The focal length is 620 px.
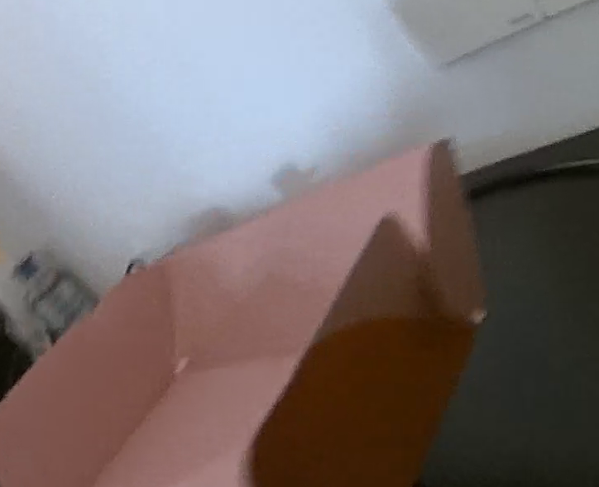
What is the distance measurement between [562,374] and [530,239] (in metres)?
0.096

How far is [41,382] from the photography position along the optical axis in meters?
0.219

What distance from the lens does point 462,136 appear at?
395 millimetres

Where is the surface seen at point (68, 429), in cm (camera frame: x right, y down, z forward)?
(-9.0, 7.2, 22.0)

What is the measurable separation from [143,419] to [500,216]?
0.704ft

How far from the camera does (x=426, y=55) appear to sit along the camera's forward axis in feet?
1.208

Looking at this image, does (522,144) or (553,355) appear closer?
(553,355)

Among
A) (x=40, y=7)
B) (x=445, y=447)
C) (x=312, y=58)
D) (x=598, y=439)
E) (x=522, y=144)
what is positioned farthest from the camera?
(x=40, y=7)

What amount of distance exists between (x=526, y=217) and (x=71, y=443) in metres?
0.246

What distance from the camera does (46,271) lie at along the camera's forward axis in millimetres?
725

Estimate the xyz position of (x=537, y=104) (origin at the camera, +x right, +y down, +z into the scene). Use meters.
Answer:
(0.148, -0.089, 0.353)

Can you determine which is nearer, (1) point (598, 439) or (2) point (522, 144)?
(1) point (598, 439)

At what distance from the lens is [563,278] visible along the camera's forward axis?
25.3 cm

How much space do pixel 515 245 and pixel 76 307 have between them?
0.587m

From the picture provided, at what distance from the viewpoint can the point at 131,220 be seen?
62.2cm

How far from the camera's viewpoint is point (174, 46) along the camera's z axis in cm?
45.3

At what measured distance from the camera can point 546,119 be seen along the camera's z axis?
35.6 centimetres

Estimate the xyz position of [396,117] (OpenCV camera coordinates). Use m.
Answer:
(0.067, -0.086, 0.410)

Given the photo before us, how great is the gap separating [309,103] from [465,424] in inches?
10.93

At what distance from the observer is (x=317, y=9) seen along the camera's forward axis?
383mm

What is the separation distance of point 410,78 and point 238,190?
0.199m

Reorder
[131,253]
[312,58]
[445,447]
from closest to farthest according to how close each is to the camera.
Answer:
[445,447], [312,58], [131,253]

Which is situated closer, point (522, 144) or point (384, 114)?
point (522, 144)
